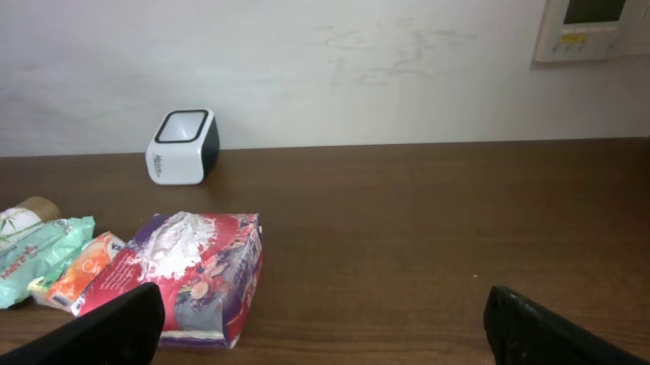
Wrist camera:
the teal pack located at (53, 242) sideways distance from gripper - 28.5 cm left.
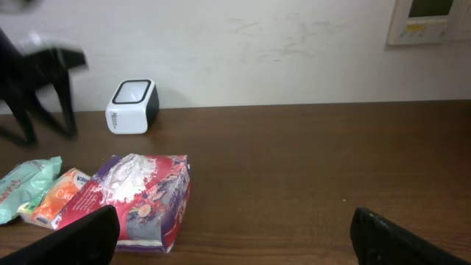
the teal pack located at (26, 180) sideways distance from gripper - 29.4 cm left.
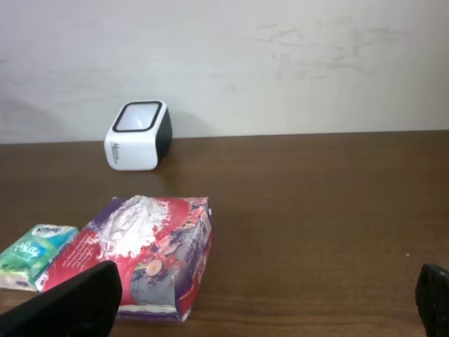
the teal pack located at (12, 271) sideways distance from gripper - 25.3 cm left.
